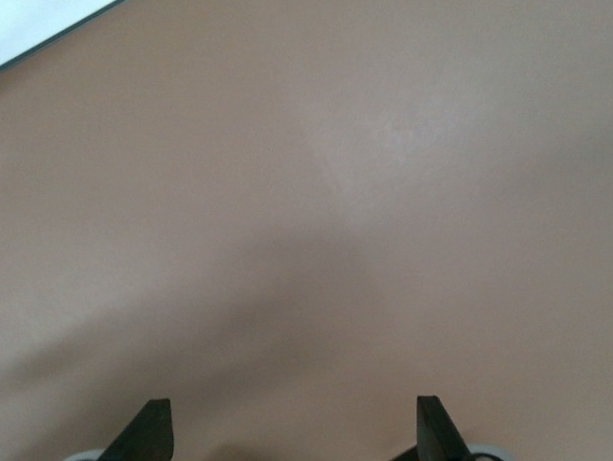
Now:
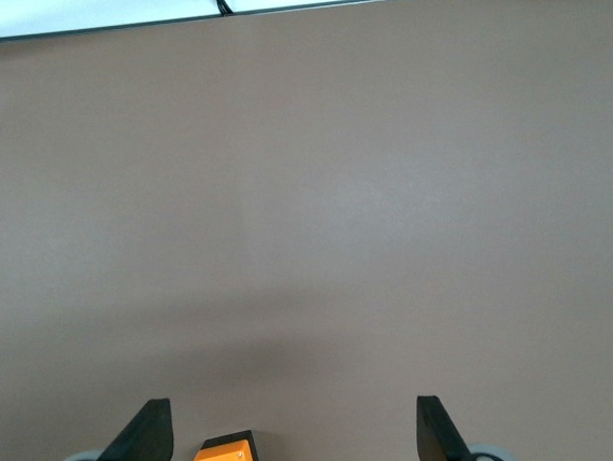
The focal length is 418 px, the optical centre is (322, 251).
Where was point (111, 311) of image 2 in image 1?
[218, 364]
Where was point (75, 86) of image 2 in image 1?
[71, 113]
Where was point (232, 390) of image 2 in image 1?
[392, 404]
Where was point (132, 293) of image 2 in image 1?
[235, 335]
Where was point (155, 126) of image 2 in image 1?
[184, 125]
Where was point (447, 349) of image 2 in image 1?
out of view
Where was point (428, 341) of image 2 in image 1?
[612, 267]
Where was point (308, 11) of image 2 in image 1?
out of view
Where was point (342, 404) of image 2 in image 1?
[528, 376]
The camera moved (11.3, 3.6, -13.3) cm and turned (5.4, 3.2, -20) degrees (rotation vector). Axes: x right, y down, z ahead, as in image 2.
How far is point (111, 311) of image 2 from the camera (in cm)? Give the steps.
In image 1: (218, 364)
Lens distortion: small
With the camera's turn undone = (218, 364) rotated by (-5.4, -3.2, 20) degrees = (149, 360)
Parallax in y = 360 - 311 = 49 px
Pixels from centre = 360 - 251 = 109 px
Depth = (focal length * move down - pixels from centre * move ahead) / parallax = (418 * 3.6 - 109 * (-13.3)) / 49 = (1504.8 - (-1449.7)) / 49 = 2954.5 / 49 = 60.3 cm
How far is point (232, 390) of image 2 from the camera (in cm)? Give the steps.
In image 1: (392, 404)
Lens distortion: small
With the camera's turn undone = (392, 404) rotated by (-5.4, -3.2, 20) degrees = (306, 460)
Parallax in x = 306 - 232 = 74 px
Pixels from centre = 306 - 322 = -16 px
Depth = (focal length * move right - pixels from centre * move ahead) / parallax = (418 * 11.3 - (-16) * (-13.3)) / 74 = (4723.4 - 212.8) / 74 = 4510.6 / 74 = 61.0 cm
